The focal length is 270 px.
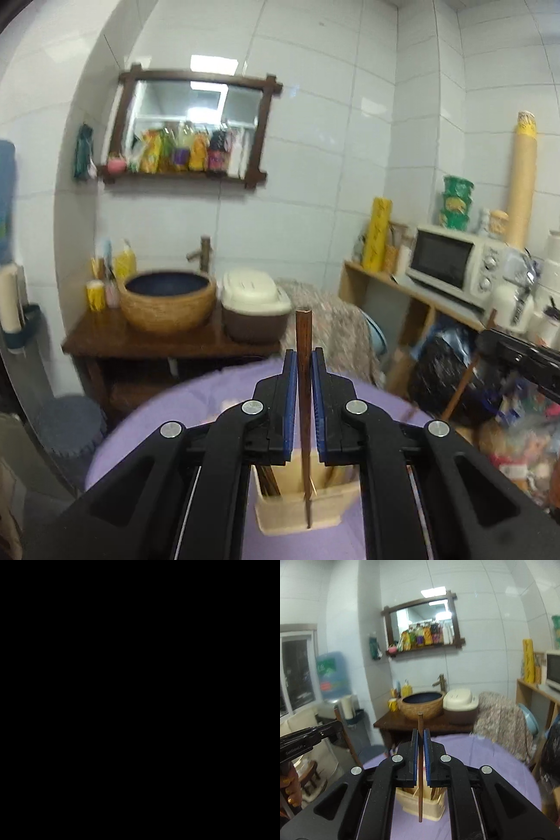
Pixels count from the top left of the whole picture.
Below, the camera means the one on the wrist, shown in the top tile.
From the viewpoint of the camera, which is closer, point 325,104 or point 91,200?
point 91,200

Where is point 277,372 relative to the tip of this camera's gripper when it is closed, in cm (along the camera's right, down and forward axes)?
(-2.2, 21.2, 55.5)

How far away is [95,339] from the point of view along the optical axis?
729 millimetres

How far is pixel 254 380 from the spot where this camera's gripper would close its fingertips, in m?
0.562

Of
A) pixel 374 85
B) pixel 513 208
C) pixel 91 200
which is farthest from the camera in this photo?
pixel 374 85

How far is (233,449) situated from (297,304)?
0.978 metres

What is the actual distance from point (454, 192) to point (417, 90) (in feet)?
2.279

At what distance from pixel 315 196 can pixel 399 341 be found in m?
0.850

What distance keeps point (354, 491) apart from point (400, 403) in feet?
1.364

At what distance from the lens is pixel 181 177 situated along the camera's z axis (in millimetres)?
977

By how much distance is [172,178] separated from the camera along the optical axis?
1.046m

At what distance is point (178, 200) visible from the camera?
1.083 meters

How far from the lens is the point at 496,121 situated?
813 millimetres

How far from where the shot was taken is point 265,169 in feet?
3.811

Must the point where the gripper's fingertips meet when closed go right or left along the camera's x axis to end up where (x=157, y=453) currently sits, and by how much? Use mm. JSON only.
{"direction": "left", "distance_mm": 49}

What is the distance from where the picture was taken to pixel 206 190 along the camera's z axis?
1112 mm

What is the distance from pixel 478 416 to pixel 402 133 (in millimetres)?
1408

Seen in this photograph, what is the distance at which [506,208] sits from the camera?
86.3cm

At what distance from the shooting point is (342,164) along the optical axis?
126.6 cm

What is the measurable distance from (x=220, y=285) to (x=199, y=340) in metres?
0.432

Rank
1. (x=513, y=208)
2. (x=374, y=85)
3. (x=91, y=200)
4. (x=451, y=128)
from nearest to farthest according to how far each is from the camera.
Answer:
(x=513, y=208) < (x=91, y=200) < (x=451, y=128) < (x=374, y=85)

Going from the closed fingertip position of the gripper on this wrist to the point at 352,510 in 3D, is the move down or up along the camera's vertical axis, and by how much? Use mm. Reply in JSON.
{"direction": "down", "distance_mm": 352}

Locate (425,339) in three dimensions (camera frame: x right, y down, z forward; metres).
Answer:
(0.535, 0.222, 0.859)

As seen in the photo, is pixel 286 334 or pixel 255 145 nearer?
pixel 286 334

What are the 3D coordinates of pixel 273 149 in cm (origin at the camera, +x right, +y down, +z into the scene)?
(-4.0, -61.7, 114.3)

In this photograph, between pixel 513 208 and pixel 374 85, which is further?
pixel 374 85

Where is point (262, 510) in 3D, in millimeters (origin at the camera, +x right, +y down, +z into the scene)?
(-30, 275, 228)
